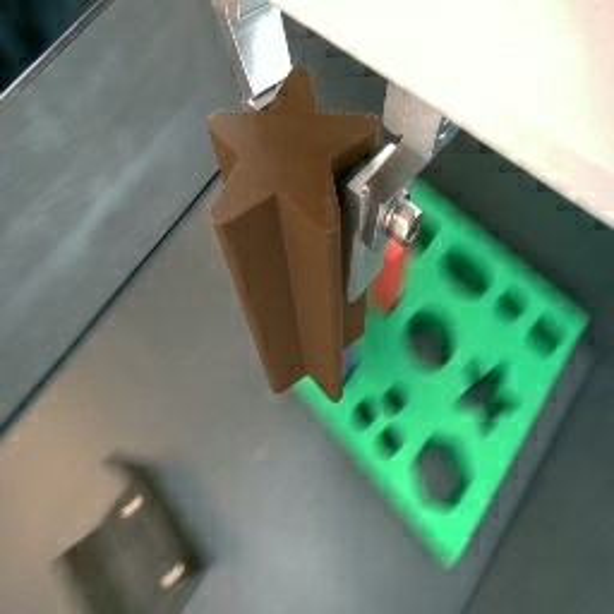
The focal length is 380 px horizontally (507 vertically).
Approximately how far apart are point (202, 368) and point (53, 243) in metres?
0.227

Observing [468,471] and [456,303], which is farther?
[456,303]

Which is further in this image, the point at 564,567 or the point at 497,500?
the point at 497,500

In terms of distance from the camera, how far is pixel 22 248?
46.4cm

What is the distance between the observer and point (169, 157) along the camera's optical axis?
1.721ft

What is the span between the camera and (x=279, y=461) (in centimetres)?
42.9

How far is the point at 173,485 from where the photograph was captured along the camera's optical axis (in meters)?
0.436

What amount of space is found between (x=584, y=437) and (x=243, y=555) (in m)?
0.366

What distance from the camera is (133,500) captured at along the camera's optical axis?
430mm

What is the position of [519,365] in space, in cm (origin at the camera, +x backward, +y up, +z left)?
(-37.8, -4.5, -22.3)

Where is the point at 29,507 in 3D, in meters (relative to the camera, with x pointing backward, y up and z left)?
(-0.448, -0.182, 0.327)

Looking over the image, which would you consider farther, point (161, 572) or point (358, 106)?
point (358, 106)

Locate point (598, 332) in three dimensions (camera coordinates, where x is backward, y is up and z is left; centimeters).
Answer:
(-39.9, -2.0, -32.1)

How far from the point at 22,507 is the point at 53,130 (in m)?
0.350

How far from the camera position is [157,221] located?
526 millimetres

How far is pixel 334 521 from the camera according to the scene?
15.90 inches

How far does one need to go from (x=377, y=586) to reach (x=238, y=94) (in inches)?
20.28

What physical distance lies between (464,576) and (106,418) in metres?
0.432

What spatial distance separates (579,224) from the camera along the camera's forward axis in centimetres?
36.3

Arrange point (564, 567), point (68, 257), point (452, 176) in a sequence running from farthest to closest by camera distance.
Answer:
point (68, 257) → point (452, 176) → point (564, 567)

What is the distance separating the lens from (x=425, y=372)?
389 mm

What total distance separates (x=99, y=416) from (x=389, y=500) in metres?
0.362

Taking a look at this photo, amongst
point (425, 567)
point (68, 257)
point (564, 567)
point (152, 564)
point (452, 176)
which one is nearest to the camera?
point (564, 567)
